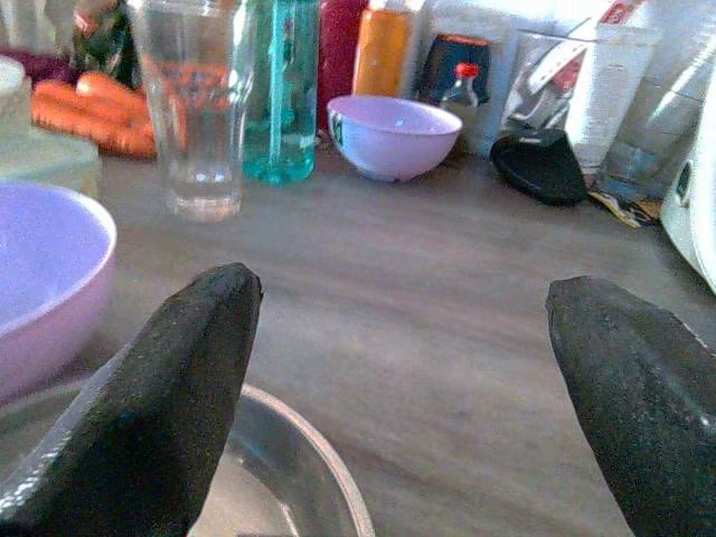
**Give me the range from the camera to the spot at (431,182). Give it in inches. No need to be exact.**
Roughly 18 inches from the viewpoint.

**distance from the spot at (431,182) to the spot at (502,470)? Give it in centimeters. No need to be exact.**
Looks like 32 centimeters.

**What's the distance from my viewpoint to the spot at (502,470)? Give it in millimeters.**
I'd say 192 millimeters.

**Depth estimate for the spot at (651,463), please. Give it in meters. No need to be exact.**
The camera is 0.07 meters from the spot at (651,463).

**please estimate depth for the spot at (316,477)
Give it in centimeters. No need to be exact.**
About 15 centimeters.

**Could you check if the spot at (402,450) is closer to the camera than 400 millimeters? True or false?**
True

